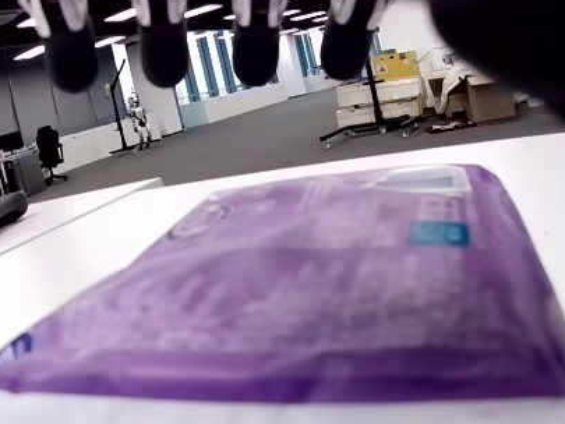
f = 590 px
What distance is there between the spot at pixel (52, 399) and the pack @ (313, 294)? Reply in plain English.
=> I'd say 4 centimeters.
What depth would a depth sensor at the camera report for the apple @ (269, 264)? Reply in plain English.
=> I'd need a view that shows the apple, and this one doesn't.
